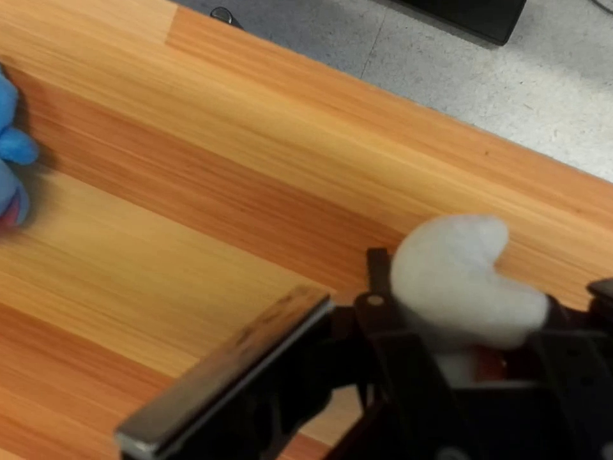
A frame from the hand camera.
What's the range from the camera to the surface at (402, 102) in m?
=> The surface at (402, 102) has a depth from the camera of 0.19 m.
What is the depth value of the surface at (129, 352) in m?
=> By my estimate, the surface at (129, 352) is 0.22 m from the camera.
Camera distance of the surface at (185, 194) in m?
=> The distance between the lens and the surface at (185, 194) is 0.20 m.
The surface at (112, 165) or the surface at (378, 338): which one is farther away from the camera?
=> Measured from the camera, the farther of the surface at (112, 165) and the surface at (378, 338) is the surface at (112, 165).
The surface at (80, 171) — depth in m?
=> The depth of the surface at (80, 171) is 0.21 m.
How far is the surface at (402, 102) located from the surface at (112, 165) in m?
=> The vector from the surface at (402, 102) to the surface at (112, 165) has a length of 0.12 m.
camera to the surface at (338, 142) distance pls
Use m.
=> From the viewpoint of this photo, the surface at (338, 142) is 0.19 m away.
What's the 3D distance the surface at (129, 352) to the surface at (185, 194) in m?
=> Going straight from the surface at (129, 352) to the surface at (185, 194) covers 0.08 m.
